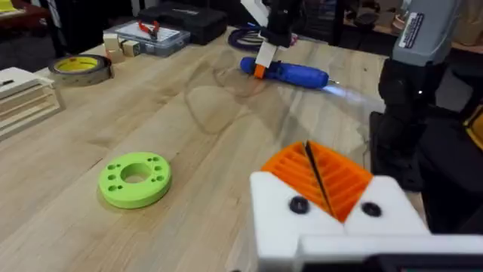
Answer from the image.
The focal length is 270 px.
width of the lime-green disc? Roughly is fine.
3 inches.
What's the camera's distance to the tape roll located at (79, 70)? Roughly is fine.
23 inches.
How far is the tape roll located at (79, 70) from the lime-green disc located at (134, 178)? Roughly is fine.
14 inches.
